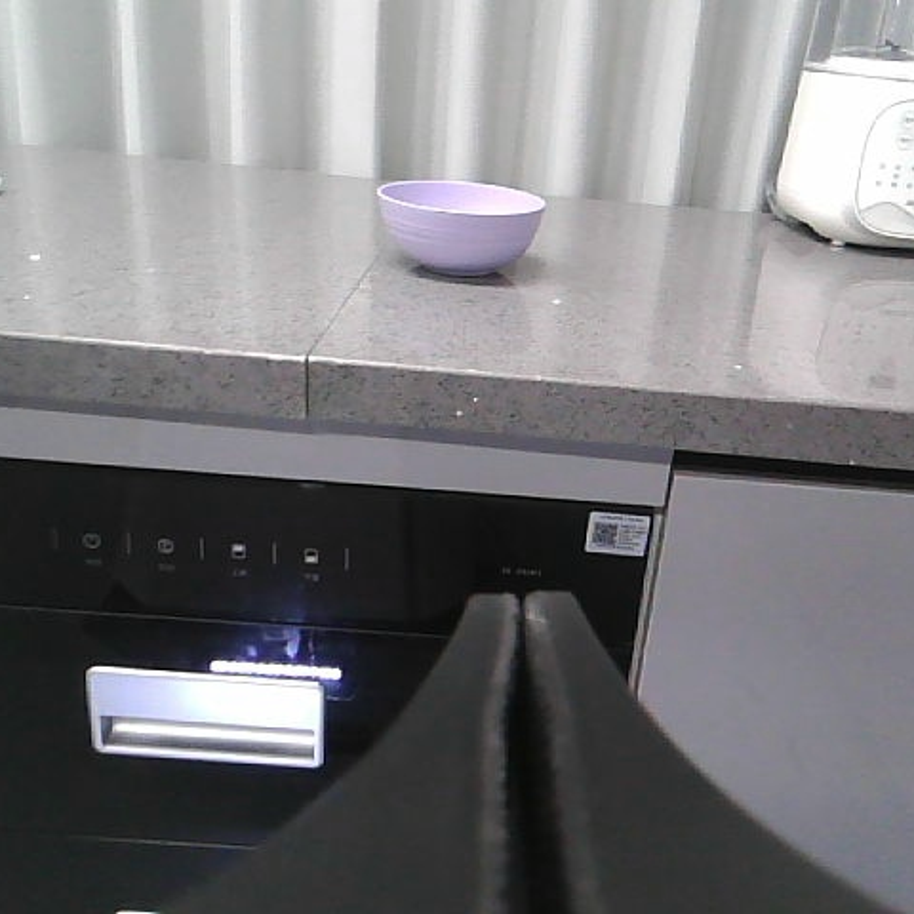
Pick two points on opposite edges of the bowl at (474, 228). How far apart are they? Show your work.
Real size ≈ 12.0 cm
Endpoints: (383, 228), (537, 228)
Size in pixels = 537 - 383 = 154 px
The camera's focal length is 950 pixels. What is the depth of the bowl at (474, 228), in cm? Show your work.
Depth = focal length × real size / size in pixels = 950 × 12.0 / 154 = 74.0 cm
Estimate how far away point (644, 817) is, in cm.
7.1
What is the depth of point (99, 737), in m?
0.692
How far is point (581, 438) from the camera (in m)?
0.575
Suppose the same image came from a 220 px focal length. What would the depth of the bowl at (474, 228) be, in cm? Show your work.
Depth = focal length × real size / size in pixels = 220 × 12.0 / 154 = 17.1 cm
